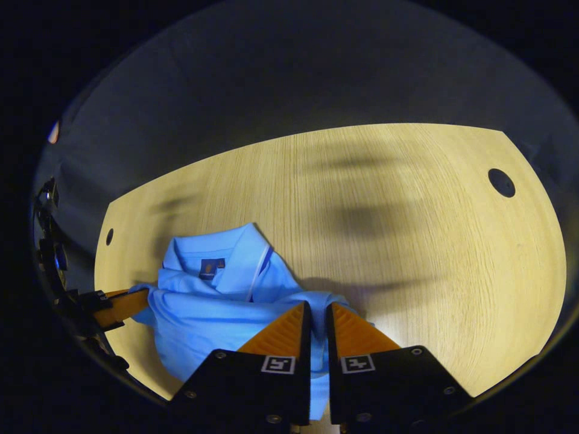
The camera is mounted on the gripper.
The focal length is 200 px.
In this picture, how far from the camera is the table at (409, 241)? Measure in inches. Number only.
6.6

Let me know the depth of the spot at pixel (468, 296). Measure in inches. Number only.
4.5

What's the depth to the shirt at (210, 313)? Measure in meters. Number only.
0.163

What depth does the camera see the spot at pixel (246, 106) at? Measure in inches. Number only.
8.6

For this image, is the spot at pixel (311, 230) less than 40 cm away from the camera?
yes

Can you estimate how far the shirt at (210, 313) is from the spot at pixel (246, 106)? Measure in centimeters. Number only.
28.6

